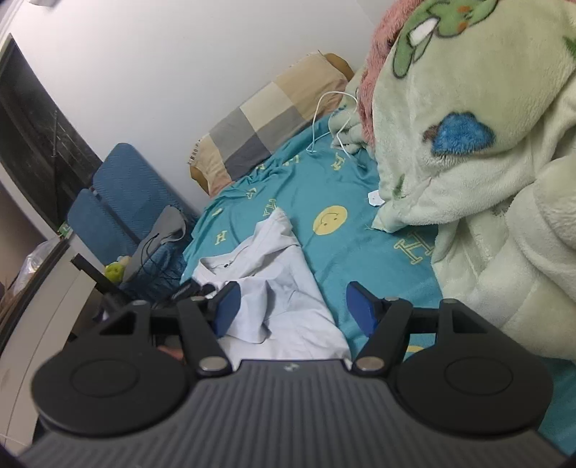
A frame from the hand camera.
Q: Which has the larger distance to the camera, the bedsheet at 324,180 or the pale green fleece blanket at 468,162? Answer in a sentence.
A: Seen from the camera, of the bedsheet at 324,180 and the pale green fleece blanket at 468,162 the further one is the bedsheet.
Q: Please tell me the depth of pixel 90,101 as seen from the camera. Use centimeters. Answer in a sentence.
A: Pixel 90,101 lies at roughly 102.8 cm from the camera.
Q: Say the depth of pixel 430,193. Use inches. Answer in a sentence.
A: Pixel 430,193 lies at roughly 8.7 in from the camera.
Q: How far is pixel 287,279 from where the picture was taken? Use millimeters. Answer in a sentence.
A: The distance between the lens and pixel 287,279 is 393 mm.
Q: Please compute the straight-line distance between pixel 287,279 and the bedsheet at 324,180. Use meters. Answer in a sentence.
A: The straight-line distance between pixel 287,279 and the bedsheet at 324,180 is 0.283 m.
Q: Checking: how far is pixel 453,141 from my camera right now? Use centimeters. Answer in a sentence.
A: Pixel 453,141 lies at roughly 18.0 cm from the camera.
